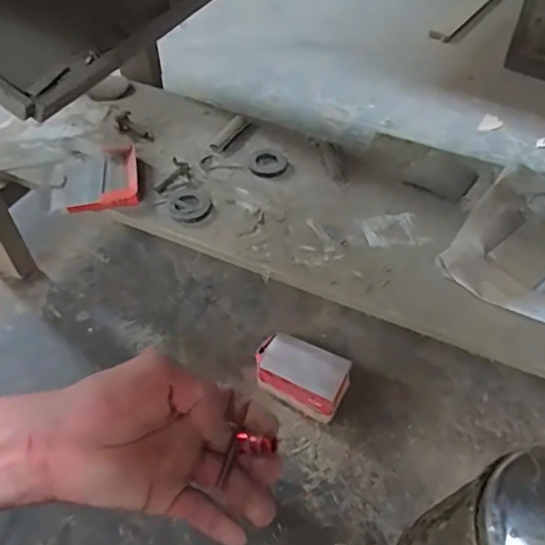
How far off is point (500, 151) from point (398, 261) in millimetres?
666

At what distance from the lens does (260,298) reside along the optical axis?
2.882ft

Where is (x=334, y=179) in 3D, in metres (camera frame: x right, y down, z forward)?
(0.102, -0.153, 0.833)

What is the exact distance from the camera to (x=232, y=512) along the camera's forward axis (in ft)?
1.063

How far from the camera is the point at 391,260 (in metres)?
0.726

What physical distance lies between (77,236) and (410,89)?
934mm

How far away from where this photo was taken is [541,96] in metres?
1.338

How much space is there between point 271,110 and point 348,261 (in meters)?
0.711

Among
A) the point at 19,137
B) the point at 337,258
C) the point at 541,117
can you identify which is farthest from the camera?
the point at 541,117

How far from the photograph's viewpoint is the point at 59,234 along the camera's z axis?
99.6 centimetres

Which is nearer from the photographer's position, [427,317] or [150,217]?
[427,317]

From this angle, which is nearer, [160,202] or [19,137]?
[160,202]

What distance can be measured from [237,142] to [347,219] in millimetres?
264

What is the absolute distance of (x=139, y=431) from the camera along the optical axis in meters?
0.306

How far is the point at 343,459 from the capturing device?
69.9 cm

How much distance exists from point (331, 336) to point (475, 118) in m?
0.775

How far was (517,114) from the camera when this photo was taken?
1.293 m

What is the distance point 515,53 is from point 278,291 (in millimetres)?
1076

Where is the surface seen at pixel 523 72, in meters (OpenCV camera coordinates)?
(0.697, -0.554, 1.411)

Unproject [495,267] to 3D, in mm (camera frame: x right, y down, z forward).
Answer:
(313, -7, 713)

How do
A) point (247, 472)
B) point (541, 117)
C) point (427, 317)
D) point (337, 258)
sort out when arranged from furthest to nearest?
point (541, 117), point (337, 258), point (427, 317), point (247, 472)

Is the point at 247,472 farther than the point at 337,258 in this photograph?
No

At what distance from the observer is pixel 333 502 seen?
26.10 inches
